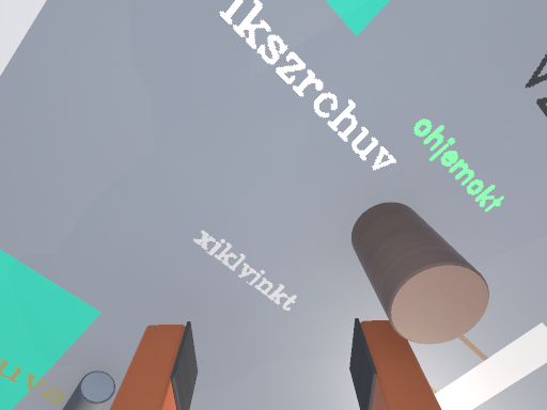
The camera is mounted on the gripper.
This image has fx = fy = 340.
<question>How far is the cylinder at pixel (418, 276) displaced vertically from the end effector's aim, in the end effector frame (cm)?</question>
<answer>Up 4.0 cm.</answer>
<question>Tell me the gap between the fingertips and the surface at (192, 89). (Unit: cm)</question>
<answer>~8.7 cm.</answer>
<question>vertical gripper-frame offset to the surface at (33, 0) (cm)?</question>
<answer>Up 10.4 cm.</answer>
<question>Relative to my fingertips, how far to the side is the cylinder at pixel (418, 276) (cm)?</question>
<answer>Right 3.5 cm.</answer>
